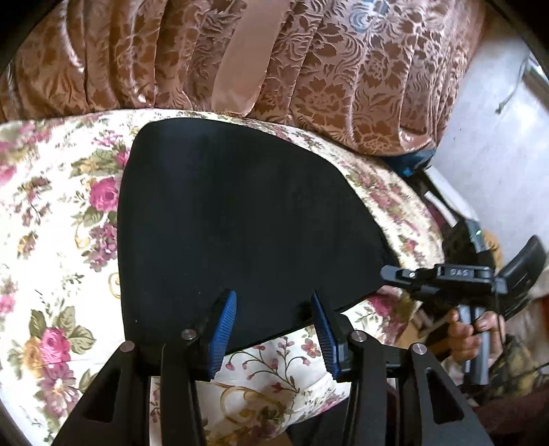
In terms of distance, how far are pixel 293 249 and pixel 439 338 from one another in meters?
1.34

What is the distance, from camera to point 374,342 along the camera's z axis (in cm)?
6.8

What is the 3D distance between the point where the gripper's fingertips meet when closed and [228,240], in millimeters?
69

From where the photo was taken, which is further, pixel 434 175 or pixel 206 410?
pixel 434 175

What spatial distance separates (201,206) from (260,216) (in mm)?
58

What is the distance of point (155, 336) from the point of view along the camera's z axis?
116 mm

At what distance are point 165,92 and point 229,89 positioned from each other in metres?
0.16

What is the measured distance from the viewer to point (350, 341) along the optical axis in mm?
72

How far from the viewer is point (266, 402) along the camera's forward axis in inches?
4.89

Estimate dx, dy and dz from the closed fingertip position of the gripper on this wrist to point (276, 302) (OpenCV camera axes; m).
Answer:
(0.003, 0.019, 0.039)

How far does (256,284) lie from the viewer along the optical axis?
6.69 inches

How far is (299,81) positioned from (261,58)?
195 millimetres

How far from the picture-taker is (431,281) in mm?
195

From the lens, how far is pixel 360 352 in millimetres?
66

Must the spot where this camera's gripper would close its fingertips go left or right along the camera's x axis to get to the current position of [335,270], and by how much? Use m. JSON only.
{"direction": "right", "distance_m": 0.067}

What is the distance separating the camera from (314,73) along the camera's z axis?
47.6 cm

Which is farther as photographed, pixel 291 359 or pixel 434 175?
pixel 434 175

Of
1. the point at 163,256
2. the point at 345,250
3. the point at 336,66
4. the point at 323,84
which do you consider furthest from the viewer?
the point at 323,84

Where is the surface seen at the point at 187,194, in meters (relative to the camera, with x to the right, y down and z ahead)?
(-0.079, -0.041, 0.180)

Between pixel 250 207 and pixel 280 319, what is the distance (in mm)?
110

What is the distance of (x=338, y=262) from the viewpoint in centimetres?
22.5

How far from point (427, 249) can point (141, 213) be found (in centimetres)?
63.3

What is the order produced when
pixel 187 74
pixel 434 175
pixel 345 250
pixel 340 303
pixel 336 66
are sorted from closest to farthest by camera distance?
pixel 340 303 < pixel 345 250 < pixel 187 74 < pixel 336 66 < pixel 434 175

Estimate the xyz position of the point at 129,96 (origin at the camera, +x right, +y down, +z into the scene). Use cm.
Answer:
(-34.0, -33.7, 32.3)

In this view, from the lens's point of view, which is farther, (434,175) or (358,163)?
(434,175)

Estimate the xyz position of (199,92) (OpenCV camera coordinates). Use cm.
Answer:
(-19.4, -38.3, 43.1)

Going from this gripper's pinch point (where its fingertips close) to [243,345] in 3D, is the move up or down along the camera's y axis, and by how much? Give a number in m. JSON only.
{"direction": "down", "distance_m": 0.045}
